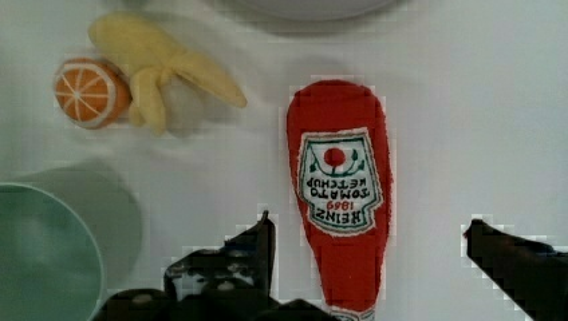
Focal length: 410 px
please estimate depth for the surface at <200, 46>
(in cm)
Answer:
31.5
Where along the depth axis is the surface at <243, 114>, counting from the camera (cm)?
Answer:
31.6
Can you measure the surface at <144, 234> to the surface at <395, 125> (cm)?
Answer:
20.6
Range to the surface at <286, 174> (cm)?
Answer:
31.7
